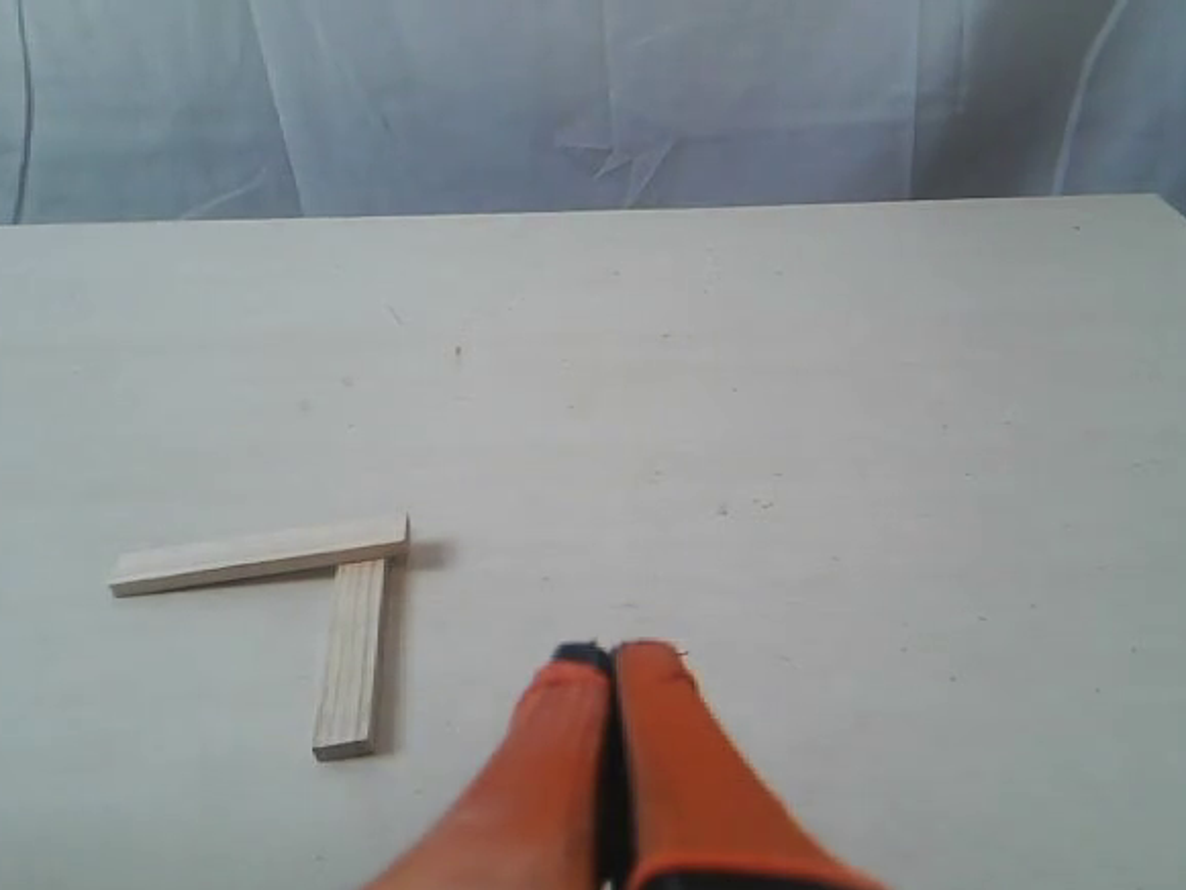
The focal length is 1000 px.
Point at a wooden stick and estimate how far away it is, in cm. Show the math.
Pixel: (299, 550)
Edges: (112, 577), (407, 534)
Apparent span = √((407 - 112)² + (577 - 534)²) = 298 px
Actual span ≈ 11.4 cm
Distance = focal length × actual span / apparent span = 1000 × 11.4 / 298 = 38.3 cm
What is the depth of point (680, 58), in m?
0.73
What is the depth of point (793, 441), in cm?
45.7
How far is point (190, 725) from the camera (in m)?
0.34
